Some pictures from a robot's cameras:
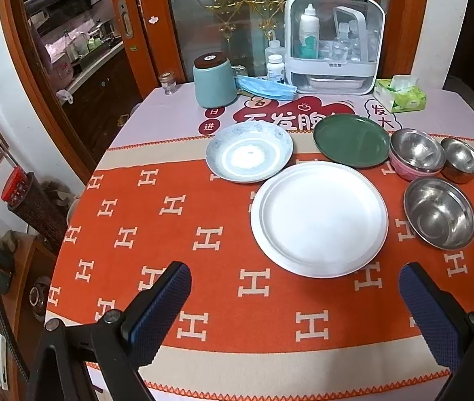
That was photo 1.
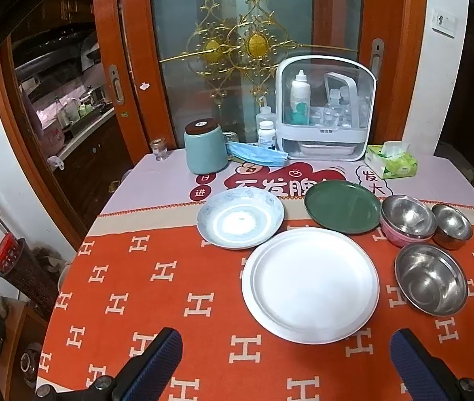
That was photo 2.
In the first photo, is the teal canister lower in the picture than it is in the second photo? no
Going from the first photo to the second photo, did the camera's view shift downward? no
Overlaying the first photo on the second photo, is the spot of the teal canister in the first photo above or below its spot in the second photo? above
